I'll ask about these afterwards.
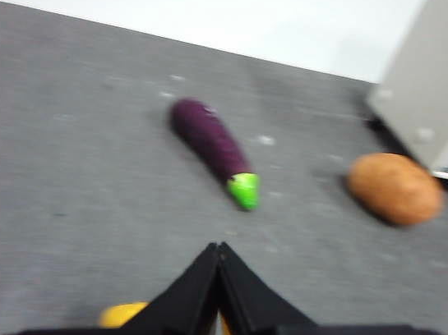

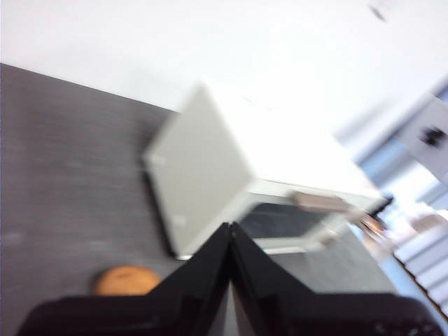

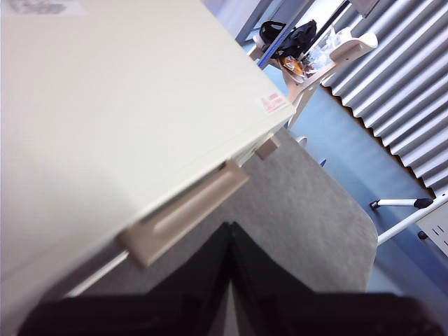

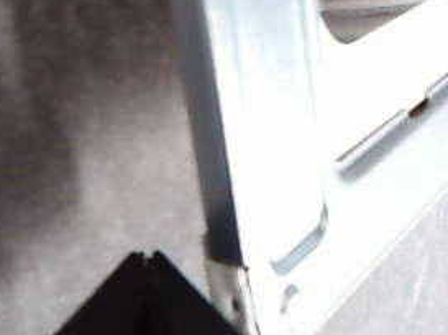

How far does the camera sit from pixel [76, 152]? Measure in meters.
0.141 m

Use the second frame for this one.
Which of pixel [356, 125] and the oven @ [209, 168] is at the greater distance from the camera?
pixel [356, 125]

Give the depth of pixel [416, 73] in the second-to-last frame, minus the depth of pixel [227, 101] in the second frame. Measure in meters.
2.085 m

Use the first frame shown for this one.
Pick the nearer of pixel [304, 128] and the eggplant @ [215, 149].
the eggplant @ [215, 149]

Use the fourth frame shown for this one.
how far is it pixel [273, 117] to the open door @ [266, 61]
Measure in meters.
0.008 m

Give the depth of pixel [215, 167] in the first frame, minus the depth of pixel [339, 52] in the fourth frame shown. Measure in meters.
0.235 m

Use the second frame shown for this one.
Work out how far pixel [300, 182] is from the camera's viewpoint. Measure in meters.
0.412 m

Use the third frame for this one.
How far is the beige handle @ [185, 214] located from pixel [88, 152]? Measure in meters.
0.079 m

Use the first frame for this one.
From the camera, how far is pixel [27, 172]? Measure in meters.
0.309 m

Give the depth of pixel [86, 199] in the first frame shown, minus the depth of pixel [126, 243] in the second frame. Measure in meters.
-0.142 m

